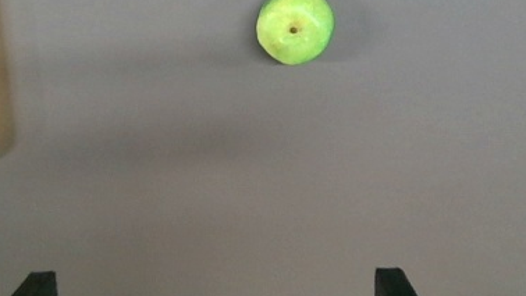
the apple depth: 520 mm
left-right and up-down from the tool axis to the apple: 57 mm right, 77 mm up
